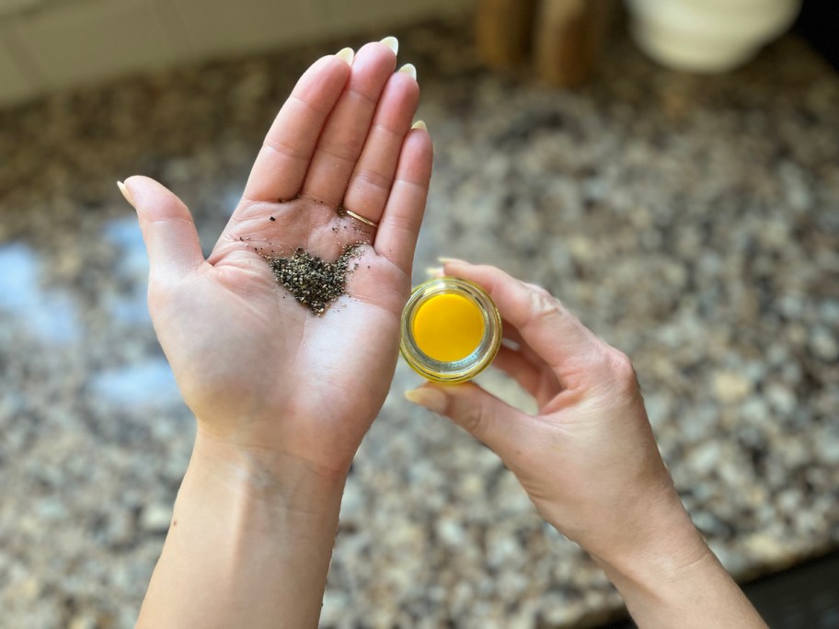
Operator: Can I get the width of the small glass jar located at (450,330), in centimetres? A rough figure will do.
Robot: 5 cm.
Operator: Hey, how wide's the pile of cracked black pepper located at (314,277), in centimetres? A rough figure will do.
Robot: 3 cm.
Operator: What's the camera's distance to the pile of cracked black pepper located at (314,277), in centimetres? A rough figure will do.
Robot: 46 cm.
